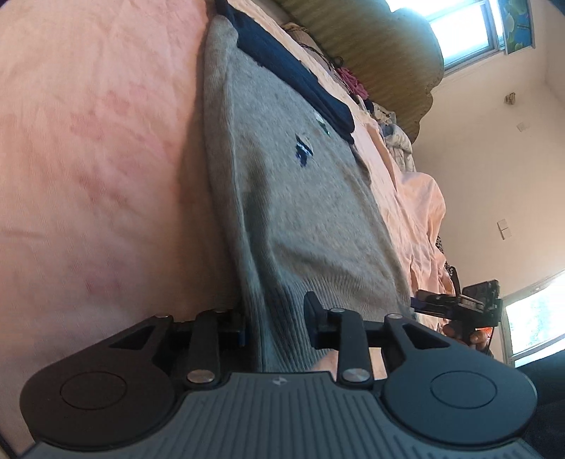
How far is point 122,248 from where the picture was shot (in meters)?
0.107

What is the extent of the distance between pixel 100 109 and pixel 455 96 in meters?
2.567

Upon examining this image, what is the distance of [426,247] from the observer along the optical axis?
27.60 inches

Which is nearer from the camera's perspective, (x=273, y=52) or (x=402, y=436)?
(x=402, y=436)

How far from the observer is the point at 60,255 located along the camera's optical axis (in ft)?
0.265

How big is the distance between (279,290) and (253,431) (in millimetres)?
111

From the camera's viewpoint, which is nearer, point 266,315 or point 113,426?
point 113,426

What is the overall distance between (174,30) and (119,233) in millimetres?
227

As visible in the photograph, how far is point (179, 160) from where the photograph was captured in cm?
15.3

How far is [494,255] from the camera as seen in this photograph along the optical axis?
5.538 feet

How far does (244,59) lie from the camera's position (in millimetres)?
293

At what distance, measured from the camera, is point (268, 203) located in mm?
187

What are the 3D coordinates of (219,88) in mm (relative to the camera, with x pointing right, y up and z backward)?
(-51, 125, -197)

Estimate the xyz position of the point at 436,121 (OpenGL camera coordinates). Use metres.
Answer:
(1.487, 1.066, -1.990)

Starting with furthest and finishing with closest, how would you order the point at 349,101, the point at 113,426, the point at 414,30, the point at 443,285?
the point at 414,30 > the point at 349,101 > the point at 443,285 > the point at 113,426

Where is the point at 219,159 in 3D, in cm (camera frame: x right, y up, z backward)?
(-3.9, 5.0, -16.8)

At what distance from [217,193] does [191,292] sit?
0.215 feet

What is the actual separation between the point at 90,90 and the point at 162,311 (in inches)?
5.30

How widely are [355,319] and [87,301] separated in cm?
10.7

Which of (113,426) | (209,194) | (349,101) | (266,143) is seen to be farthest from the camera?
(349,101)

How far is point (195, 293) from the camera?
130mm

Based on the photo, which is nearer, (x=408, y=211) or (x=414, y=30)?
(x=408, y=211)

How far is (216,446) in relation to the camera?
38mm
